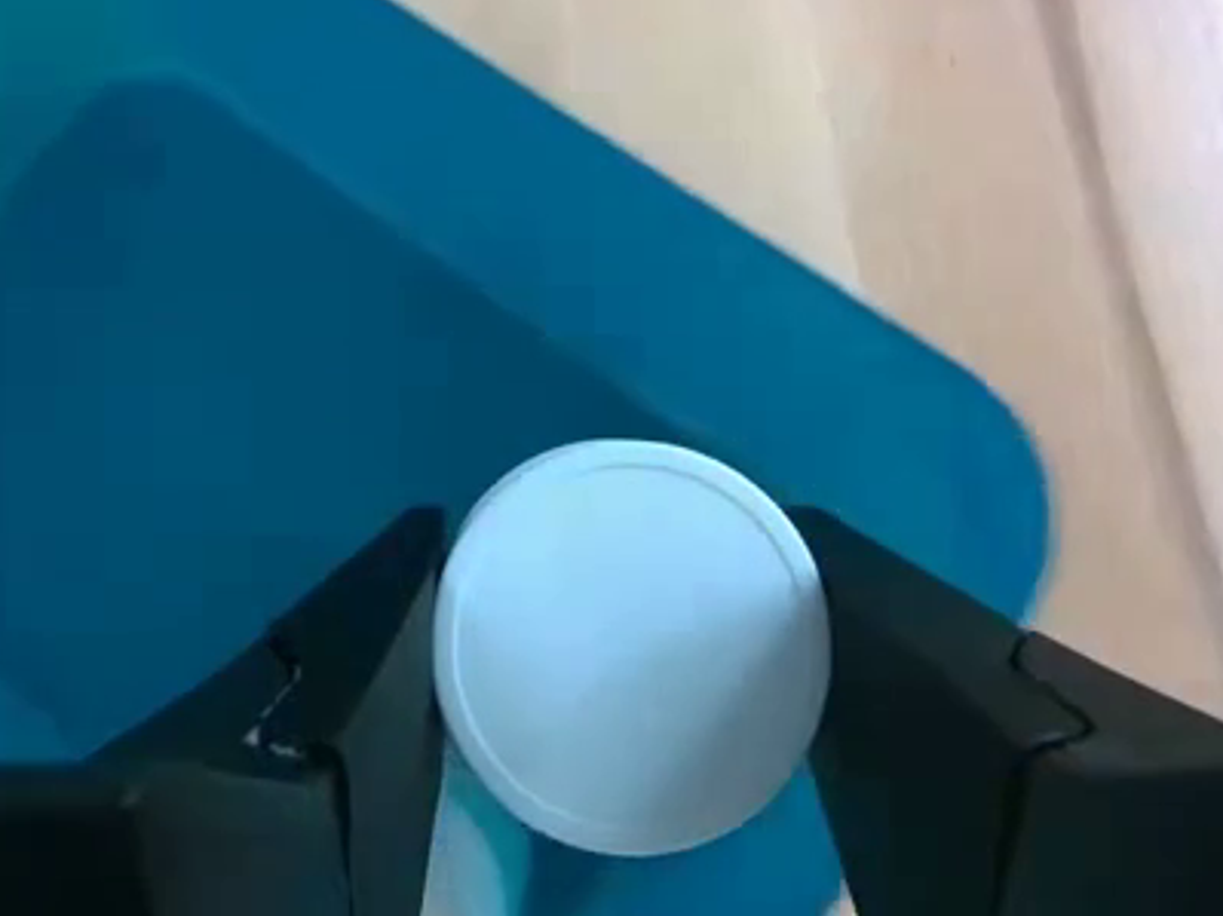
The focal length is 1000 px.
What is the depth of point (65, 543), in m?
0.178
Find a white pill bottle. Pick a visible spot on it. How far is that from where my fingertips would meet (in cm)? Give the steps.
Where the fingertips would meet: at (637, 563), depth ~ 10.9 cm
White pill bottle: at (632, 647), depth ~ 8.7 cm
Ahead = object depth - fingertip depth = 8.7 - 10.9 = -2.2 cm
Right of the fingertips ~ -0.2 cm
Down from the fingertips ~ 0.4 cm
Straight-line distance = sqrt(ahead**2 + right**2 + down**2) = sqrt((-2.2)**2 + (-0.2)**2 + 0.4**2) = 2.2 cm
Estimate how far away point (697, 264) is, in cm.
12.5
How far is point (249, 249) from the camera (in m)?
0.189
